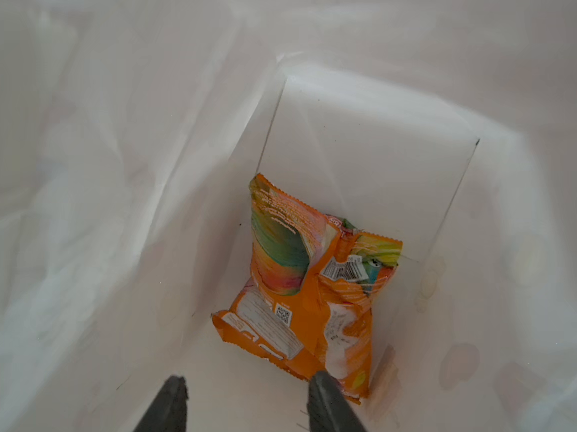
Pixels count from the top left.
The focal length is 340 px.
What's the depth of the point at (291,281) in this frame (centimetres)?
22.7 centimetres.
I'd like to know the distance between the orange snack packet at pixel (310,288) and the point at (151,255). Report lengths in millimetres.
105 millimetres.
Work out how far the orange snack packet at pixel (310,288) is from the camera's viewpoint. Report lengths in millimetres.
226 millimetres.
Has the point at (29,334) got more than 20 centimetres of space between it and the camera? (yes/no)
No.
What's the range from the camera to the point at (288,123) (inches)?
10.2 inches.
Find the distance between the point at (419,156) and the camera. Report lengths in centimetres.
24.7 centimetres.
